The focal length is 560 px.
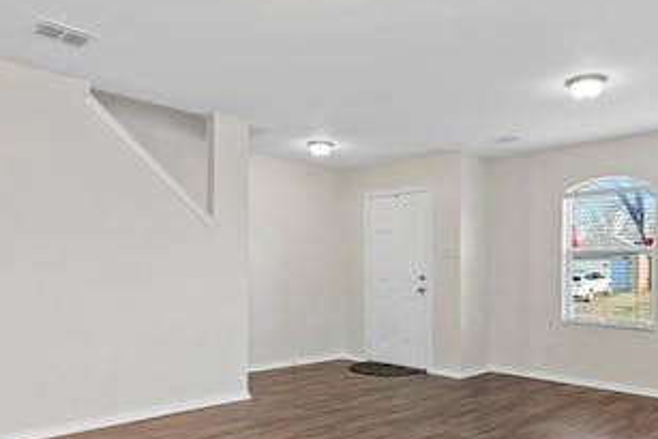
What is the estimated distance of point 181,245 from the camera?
15.9ft

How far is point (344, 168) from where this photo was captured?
299 inches

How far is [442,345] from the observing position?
637 centimetres

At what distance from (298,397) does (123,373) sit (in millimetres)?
1615

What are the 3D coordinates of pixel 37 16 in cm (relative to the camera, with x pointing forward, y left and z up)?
(333, 161, 111)

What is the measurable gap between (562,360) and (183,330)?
4003 mm

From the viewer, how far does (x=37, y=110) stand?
417 cm

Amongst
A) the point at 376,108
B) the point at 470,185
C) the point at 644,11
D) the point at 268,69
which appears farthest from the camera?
the point at 470,185

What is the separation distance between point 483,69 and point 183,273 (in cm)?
290

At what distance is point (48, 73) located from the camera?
4.24 meters

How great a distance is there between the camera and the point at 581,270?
5.92 metres

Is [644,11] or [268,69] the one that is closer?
[644,11]

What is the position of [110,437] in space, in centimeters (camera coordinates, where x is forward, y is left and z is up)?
(397, 156, -159)

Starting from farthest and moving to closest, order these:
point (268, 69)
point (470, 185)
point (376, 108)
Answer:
point (470, 185), point (376, 108), point (268, 69)

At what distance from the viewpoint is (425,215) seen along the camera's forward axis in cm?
670

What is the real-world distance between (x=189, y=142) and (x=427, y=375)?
3.59 meters

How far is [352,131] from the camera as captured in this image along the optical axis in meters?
5.62

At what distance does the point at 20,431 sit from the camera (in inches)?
153

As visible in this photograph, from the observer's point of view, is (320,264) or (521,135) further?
(320,264)

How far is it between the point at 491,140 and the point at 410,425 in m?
3.14

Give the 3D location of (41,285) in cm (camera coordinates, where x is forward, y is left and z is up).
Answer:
(408, 204, -50)

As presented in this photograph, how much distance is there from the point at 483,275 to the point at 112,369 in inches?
166

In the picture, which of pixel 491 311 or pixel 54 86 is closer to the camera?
pixel 54 86
